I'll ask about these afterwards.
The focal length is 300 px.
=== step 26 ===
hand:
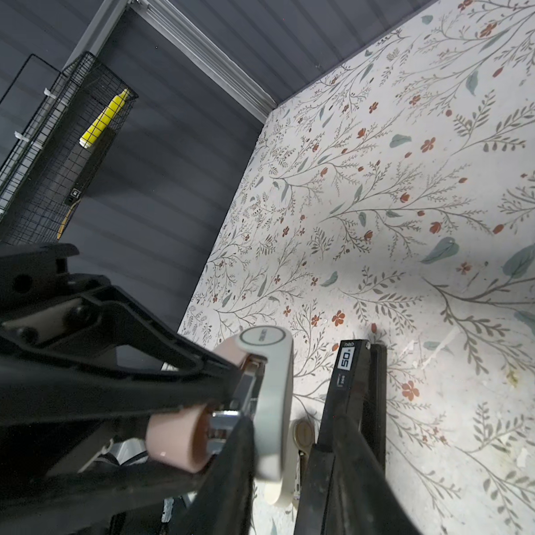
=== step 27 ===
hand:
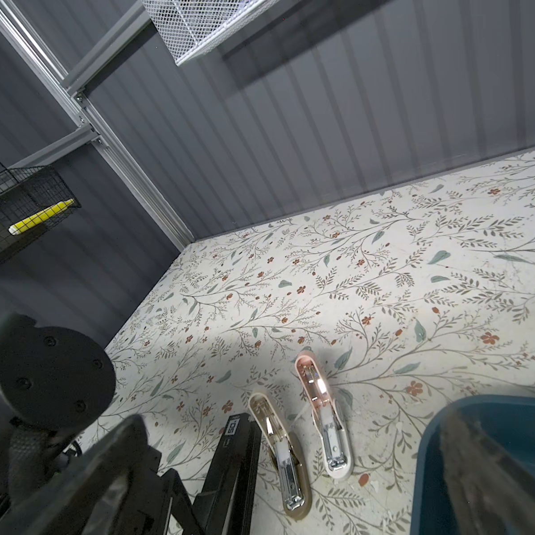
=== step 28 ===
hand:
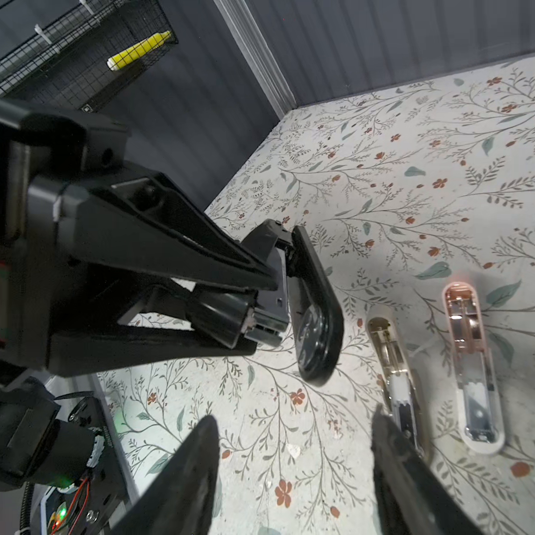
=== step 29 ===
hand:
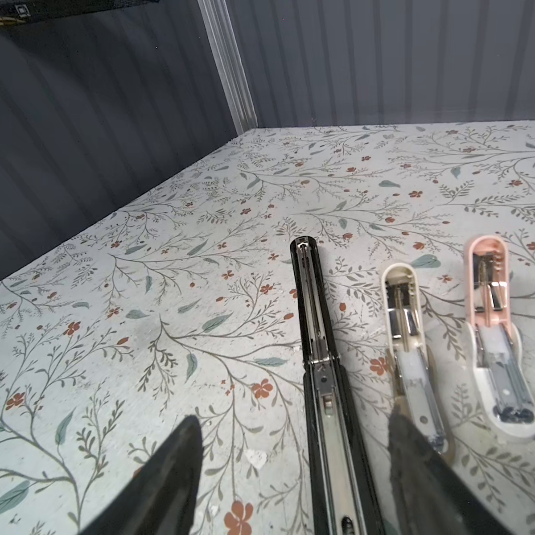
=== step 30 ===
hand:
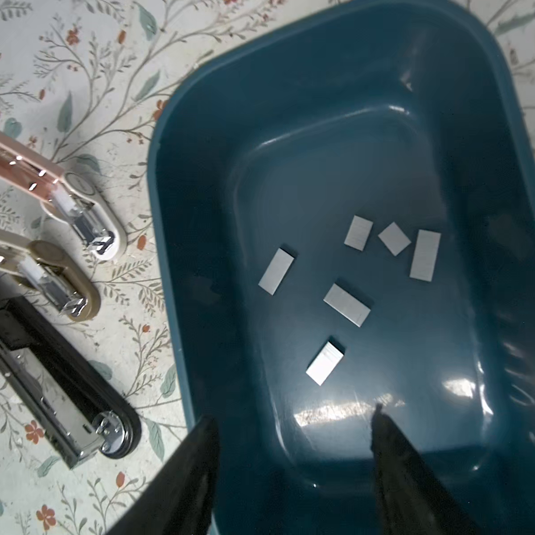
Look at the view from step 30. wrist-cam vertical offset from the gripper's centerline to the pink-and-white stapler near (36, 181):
Up by 3.9cm.
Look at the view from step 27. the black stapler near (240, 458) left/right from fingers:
Left by 5.6cm.
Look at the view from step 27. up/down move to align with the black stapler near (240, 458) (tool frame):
Down by 23.2cm.
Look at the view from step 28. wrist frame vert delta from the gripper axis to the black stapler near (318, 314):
Up by 0.4cm.
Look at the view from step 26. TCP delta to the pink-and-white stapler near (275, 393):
Left by 0.6cm / up by 0.4cm / forward by 1.0cm.
